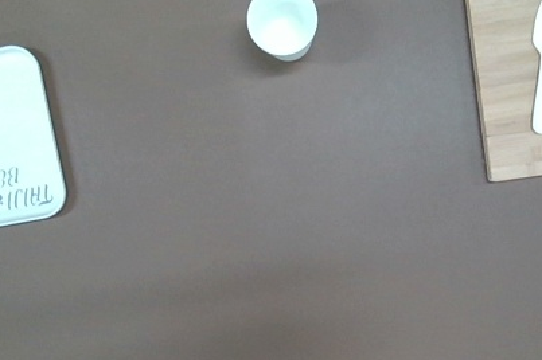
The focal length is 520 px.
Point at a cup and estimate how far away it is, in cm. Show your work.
Location: (280, 14)
Edges: (250, 3), (314, 35)
Size in pixels = √((314 - 250)² + (35 - 3)²) = 72 px
Real size ≈ 7.7 cm
Depth = focal length · real size / size in pixels = 520 · 7.7 / 72 = 55.6 cm
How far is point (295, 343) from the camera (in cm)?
67.0
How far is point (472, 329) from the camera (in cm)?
65.6
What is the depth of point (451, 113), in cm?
63.5
